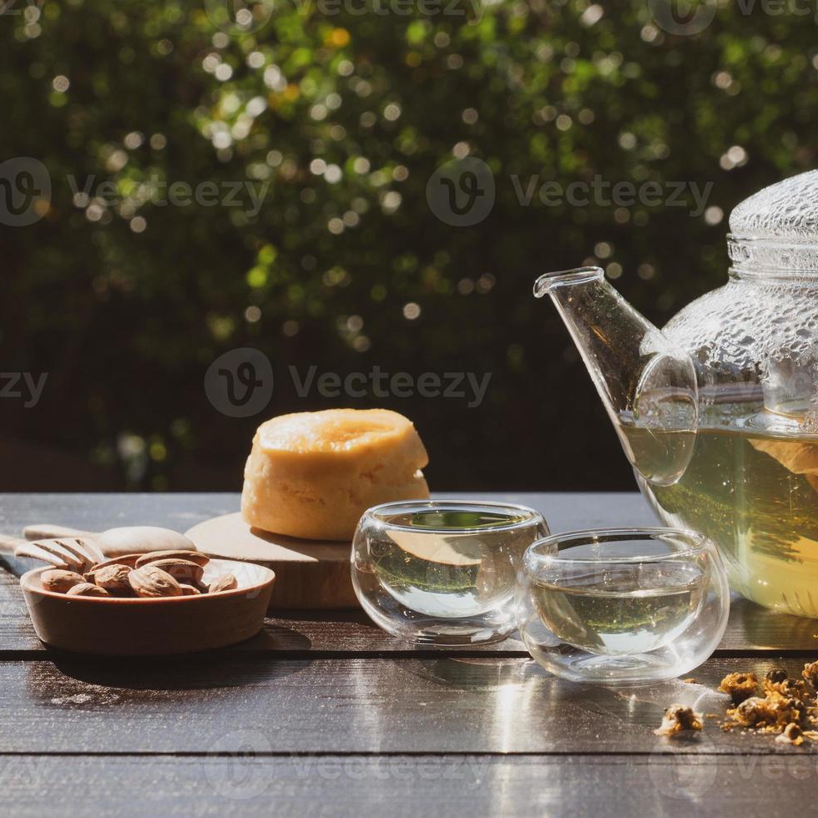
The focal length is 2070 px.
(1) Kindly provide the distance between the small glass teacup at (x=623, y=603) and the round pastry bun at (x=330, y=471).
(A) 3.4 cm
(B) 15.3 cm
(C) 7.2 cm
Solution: (B) 15.3 cm
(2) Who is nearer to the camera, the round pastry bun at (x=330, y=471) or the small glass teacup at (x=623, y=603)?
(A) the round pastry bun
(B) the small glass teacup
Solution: (B) the small glass teacup
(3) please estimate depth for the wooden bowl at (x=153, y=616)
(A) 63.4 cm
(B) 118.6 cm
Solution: (A) 63.4 cm
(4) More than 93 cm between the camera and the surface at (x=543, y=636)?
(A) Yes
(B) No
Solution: (B) No
